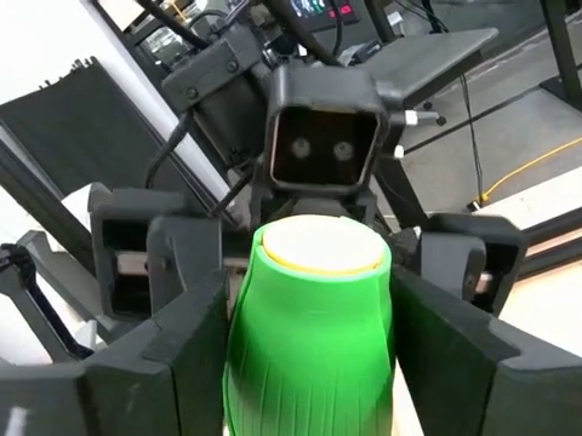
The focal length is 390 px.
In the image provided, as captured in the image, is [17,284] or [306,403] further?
[17,284]

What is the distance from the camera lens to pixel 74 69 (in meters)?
2.991

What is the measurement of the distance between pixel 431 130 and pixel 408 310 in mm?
3342

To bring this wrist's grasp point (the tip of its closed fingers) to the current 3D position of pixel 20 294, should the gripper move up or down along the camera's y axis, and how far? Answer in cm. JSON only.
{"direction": "down", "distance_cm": 5.8}

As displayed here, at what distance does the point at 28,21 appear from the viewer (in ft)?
9.275

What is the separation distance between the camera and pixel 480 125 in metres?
2.840

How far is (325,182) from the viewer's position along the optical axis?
173 mm

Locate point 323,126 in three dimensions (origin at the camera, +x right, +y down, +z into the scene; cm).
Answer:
(1.3, -3.6, 15.8)

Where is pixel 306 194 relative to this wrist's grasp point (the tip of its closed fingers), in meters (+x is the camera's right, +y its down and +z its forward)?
(0.000, -0.029, 0.062)

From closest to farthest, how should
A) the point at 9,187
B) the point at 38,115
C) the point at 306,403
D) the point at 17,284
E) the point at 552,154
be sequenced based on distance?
the point at 306,403 → the point at 17,284 → the point at 9,187 → the point at 552,154 → the point at 38,115

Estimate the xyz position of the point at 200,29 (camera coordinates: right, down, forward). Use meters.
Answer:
(-0.050, -0.104, 0.215)

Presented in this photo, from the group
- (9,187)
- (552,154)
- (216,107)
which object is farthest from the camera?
(552,154)

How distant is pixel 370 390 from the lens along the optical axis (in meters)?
0.086

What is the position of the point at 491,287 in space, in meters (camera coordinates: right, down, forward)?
(0.080, 0.028, 0.160)

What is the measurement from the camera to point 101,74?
3111 millimetres

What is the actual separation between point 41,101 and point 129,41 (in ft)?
2.934

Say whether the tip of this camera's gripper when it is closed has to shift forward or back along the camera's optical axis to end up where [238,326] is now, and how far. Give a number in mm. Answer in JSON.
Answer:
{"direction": "back", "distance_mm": 18}

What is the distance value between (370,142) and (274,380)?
109 mm

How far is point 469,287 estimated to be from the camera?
0.513 feet

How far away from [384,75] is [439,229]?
1.115m

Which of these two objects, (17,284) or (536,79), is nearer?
(17,284)

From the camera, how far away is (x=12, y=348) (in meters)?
2.496

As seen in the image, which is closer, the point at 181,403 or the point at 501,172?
the point at 181,403

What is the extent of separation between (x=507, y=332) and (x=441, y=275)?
3.41 inches

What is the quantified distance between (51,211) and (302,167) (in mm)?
490

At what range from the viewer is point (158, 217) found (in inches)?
5.97

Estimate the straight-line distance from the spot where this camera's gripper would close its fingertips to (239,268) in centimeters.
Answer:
5.0
